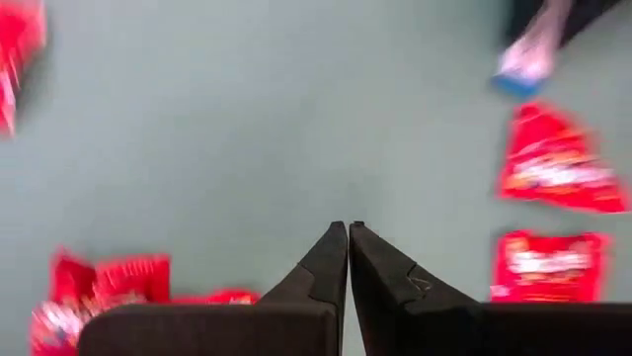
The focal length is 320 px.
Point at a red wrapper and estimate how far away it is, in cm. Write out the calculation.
Position in the image: (549, 268)
Edges: (494, 265), (603, 269)
Size in pixels = √((603 − 494)² + (269 − 265)²) = 109 px
Real size ≈ 8.4 cm
Distance = focal length × real size / size in pixels = 320 × 8.4 / 109 = 24.7 cm
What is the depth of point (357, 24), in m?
0.225
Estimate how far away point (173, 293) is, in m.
0.219
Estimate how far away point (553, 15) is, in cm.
22.6
